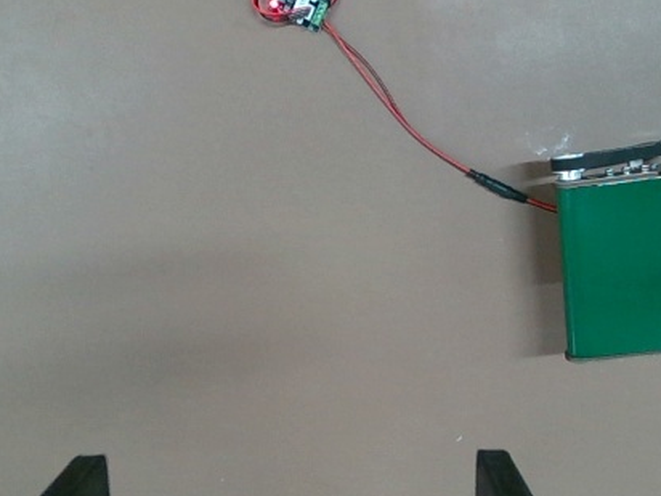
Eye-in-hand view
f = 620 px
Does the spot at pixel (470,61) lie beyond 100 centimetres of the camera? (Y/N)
N
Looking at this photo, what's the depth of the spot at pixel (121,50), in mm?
About 568 millimetres.
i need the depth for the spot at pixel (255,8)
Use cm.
About 55.4 centimetres.
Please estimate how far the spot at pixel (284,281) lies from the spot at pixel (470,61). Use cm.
26.9 centimetres
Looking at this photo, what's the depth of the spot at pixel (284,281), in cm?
Its depth is about 60.6 centimetres.
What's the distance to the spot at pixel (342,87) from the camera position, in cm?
56.6 centimetres.
